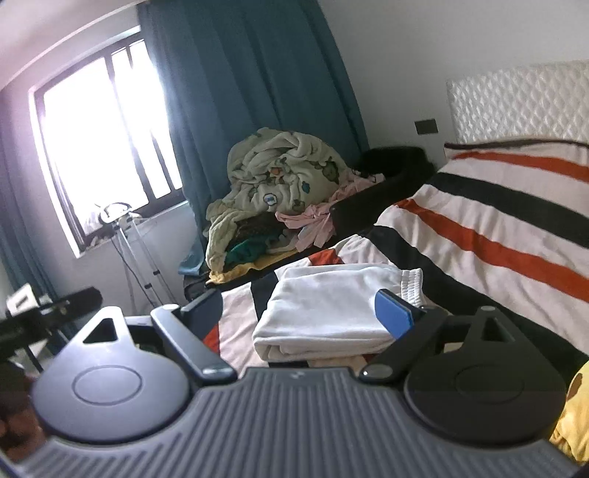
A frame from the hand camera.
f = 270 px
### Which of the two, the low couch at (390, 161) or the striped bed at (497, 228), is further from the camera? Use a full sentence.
In terms of distance to the camera, between the low couch at (390, 161) and the striped bed at (497, 228) the larger belongs to the low couch.

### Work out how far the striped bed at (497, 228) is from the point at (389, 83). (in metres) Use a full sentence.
The straight-line distance between the striped bed at (497, 228) and the point at (389, 83) is 1.280 metres.

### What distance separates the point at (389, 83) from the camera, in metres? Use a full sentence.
In this image, the depth of the point at (389, 83) is roughly 1.521 metres.

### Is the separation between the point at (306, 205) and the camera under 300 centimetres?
yes

